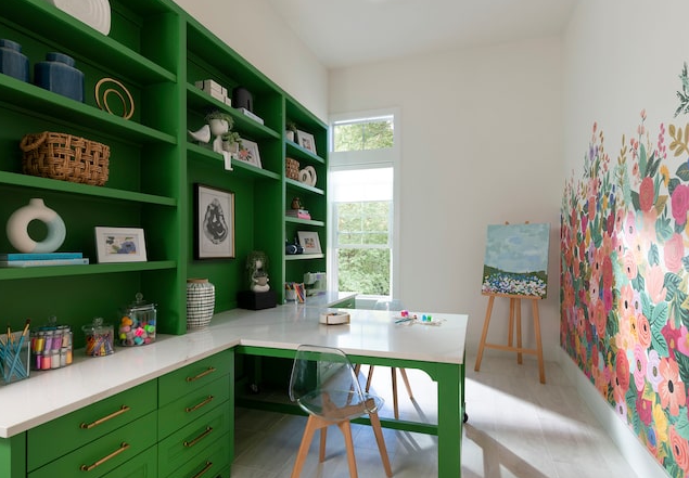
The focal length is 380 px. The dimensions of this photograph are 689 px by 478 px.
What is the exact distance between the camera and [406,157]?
4.39 m

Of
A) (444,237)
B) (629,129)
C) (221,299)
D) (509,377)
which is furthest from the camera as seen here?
(444,237)

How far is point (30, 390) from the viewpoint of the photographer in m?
1.29

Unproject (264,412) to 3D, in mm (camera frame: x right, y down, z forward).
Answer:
(-584, 1287, 2762)

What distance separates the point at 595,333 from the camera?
8.56 ft

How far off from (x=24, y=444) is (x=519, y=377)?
11.4 ft

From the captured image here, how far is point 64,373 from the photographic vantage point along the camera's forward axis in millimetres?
1472

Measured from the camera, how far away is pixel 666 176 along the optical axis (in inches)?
66.4

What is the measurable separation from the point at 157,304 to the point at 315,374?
95 centimetres

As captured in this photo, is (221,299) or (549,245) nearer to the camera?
(221,299)

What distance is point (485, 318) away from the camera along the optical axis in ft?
12.7

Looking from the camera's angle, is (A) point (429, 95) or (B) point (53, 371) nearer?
(B) point (53, 371)

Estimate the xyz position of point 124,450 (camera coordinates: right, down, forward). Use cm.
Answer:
(-78, 75, 135)

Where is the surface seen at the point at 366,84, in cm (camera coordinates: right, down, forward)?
(28, -181, 460)

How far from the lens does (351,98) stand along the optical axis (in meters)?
4.65

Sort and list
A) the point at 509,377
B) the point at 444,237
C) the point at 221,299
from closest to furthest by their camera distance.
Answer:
1. the point at 221,299
2. the point at 509,377
3. the point at 444,237

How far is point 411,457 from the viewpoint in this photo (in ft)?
6.87

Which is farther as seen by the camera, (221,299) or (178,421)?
(221,299)

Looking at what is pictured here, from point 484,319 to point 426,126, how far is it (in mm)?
2253

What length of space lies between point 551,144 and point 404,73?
181 centimetres

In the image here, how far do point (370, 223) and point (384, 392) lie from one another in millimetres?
2057

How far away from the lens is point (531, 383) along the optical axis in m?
3.22

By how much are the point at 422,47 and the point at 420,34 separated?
27cm
